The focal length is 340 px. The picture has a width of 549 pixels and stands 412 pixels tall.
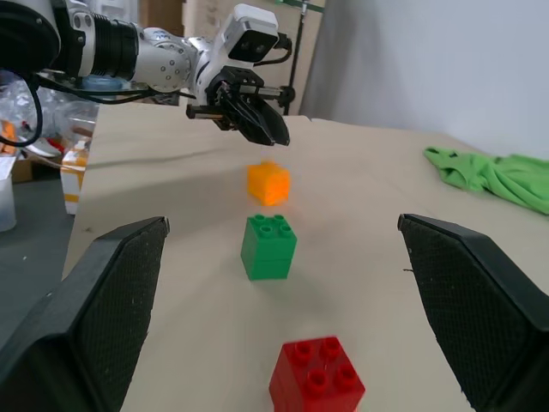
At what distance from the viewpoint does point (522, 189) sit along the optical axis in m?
0.521

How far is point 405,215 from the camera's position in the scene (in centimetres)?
10.3

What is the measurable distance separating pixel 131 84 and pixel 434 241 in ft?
1.287

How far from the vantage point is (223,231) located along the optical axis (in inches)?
12.20

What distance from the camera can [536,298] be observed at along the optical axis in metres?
0.061

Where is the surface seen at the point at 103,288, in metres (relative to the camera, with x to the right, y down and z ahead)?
(-0.031, 0.016, 0.062)

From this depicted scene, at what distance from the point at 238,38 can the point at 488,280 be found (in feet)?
1.049

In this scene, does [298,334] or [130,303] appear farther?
[298,334]

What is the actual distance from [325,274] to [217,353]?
11.9cm

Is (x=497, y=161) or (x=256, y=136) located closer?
(x=256, y=136)

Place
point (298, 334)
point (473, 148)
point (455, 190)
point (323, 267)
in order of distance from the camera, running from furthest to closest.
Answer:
point (473, 148), point (455, 190), point (323, 267), point (298, 334)

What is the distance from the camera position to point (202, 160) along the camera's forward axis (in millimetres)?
438

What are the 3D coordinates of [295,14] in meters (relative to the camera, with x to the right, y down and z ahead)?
(0.090, -0.631, 1.112)

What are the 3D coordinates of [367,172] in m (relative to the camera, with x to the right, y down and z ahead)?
(0.152, -0.050, 0.518)

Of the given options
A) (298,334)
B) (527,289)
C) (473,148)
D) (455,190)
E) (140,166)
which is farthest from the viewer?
(473,148)

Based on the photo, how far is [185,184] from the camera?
0.373 m

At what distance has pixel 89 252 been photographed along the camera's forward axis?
7.0cm

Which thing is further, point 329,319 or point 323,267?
point 323,267

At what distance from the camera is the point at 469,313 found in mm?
70

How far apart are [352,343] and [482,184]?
0.448 meters

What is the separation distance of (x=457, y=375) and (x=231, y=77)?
323mm

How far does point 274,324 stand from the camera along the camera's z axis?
0.226 meters

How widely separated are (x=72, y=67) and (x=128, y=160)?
0.118 m
